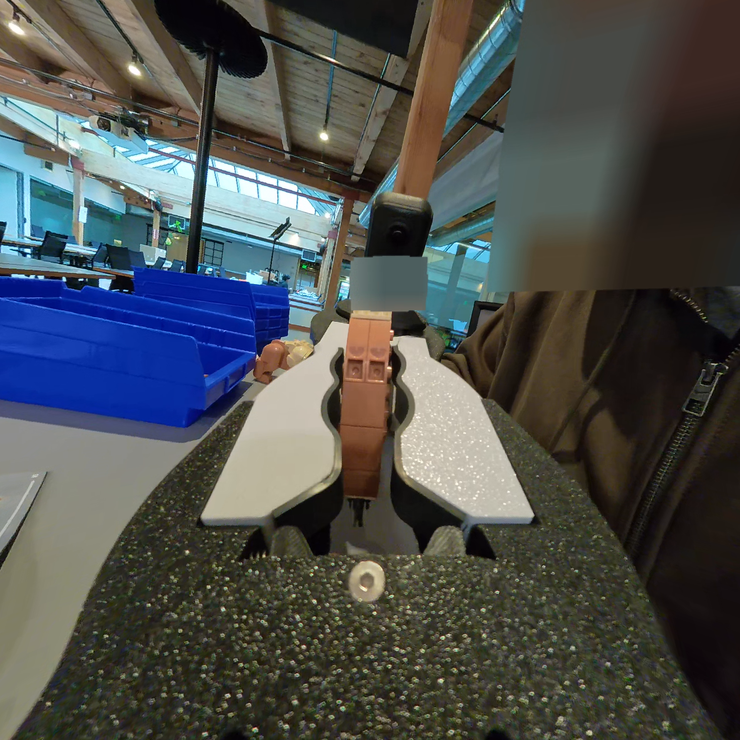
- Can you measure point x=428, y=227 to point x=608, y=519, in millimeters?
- 250 mm.
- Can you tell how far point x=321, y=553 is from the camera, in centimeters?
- 21.2 cm.
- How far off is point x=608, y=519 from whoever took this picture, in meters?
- 0.228 m.
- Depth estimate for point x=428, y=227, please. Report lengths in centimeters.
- 22.2 cm.
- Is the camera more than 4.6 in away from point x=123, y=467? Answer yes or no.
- Yes.
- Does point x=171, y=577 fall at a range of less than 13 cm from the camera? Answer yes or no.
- Yes.
